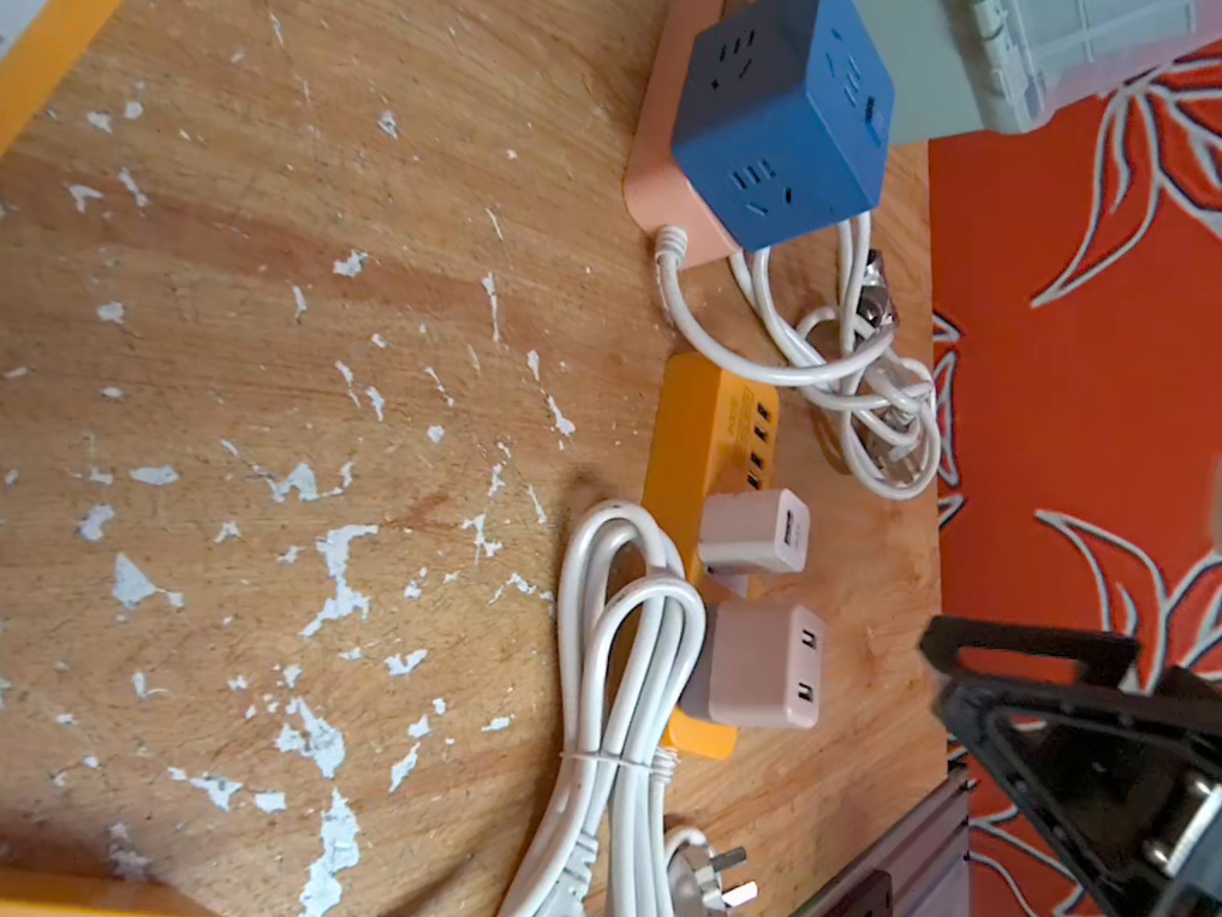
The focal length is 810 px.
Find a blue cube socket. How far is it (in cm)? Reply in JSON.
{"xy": [787, 107], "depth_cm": 27.2}
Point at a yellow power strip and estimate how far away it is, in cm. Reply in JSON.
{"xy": [714, 412], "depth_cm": 33.1}
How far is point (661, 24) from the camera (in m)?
0.35
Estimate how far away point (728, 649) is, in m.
0.30
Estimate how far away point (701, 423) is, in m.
0.33
